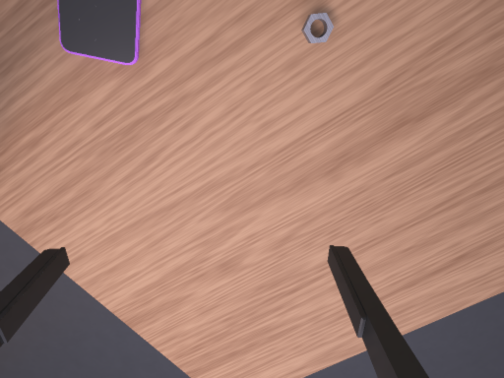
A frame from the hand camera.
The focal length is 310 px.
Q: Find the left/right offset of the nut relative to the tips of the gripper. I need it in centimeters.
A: right by 9.7
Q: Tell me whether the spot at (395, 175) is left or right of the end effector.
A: right
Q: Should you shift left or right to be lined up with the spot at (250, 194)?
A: right
